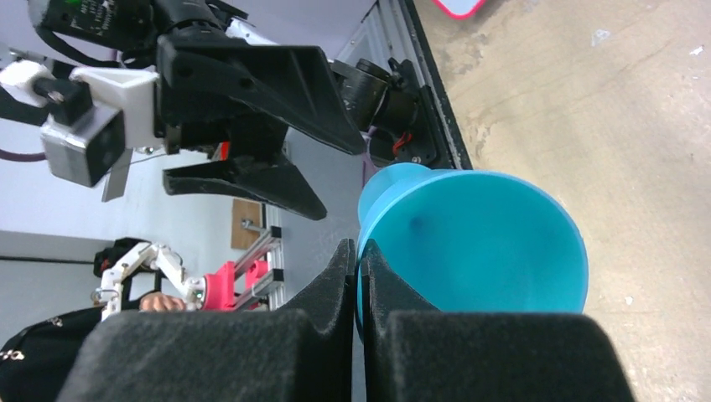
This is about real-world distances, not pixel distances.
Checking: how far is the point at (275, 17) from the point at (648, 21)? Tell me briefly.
Close to 60 centimeters.
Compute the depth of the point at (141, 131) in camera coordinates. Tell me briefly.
Depth: 24 centimeters.
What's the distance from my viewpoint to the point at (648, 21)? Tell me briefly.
The depth is 32 centimeters.
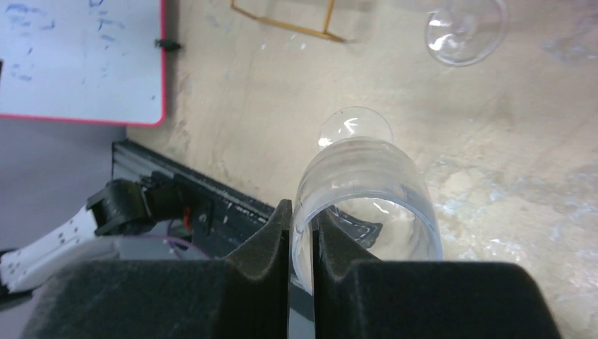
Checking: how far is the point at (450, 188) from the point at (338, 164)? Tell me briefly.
Close to 21 centimeters.
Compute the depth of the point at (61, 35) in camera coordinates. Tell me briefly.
Depth: 50 centimeters.
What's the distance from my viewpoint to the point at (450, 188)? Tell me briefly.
The depth is 31 centimeters.
